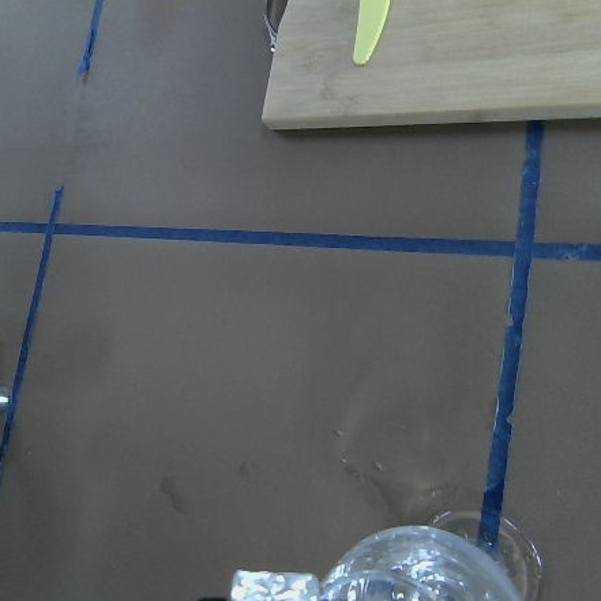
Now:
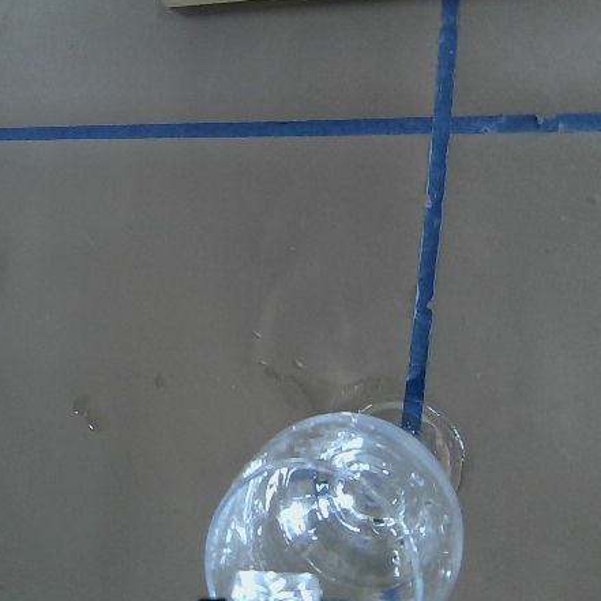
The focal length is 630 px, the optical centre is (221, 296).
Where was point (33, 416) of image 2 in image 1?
[123, 491]
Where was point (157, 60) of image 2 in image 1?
[258, 175]
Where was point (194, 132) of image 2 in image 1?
[288, 241]
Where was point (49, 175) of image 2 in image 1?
[154, 270]
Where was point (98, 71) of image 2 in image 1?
[205, 181]
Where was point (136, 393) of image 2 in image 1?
[221, 478]
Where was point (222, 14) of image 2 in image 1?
[320, 138]
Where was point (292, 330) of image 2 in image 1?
[373, 432]
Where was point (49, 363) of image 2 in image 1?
[142, 442]
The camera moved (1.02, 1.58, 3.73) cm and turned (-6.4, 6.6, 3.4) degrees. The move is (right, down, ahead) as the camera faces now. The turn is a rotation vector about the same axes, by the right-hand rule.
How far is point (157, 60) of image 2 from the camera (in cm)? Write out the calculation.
Match in image 1: (258, 175)
Lens distortion: small
Corrected for the turn = (258, 175) rotated by (6.4, -6.6, -3.4) degrees = (176, 100)
Disparity in y = 100 - 60 = 40 px
Pixels from centre = 100 - 296 = -196 px
Depth = (focal length · move down - pixels from centre · move ahead) / disparity = (630 · 1.58 - (-196) · 3.73) / 40 = (995.4 - (-731.08)) / 40 = 1726.48 / 40 = 43.2 cm
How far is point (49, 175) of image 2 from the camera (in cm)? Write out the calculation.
Match in image 1: (154, 270)
Lens distortion: small
Corrected for the turn = (154, 270) rotated by (6.4, -6.6, -3.4) degrees = (75, 204)
Disparity in y = 204 - 175 = 29 px
Pixels from centre = 204 - 296 = -92 px
Depth = (focal length · move down - pixels from centre · move ahead) / disparity = (630 · 1.58 - (-92) · 3.73) / 29 = (995.4 - (-343.16)) / 29 = 1338.56 / 29 = 46.2 cm
